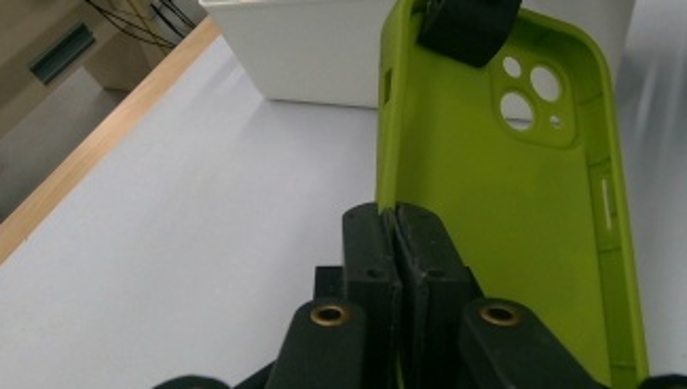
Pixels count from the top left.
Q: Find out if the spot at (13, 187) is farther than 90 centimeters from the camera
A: yep
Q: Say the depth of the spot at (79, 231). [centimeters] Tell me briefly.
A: Relative to the camera, the spot at (79, 231) sits at a depth of 36.5 centimeters.
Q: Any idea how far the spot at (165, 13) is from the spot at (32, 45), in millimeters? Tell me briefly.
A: The real-world distance between the spot at (165, 13) and the spot at (32, 45) is approximately 467 millimeters.
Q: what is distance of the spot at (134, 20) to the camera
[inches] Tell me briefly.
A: The distance between the lens and the spot at (134, 20) is 58.9 inches.
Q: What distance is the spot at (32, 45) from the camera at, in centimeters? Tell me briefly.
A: Relative to the camera, the spot at (32, 45) sits at a depth of 127.8 centimeters.
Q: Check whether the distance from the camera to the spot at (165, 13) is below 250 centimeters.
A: yep
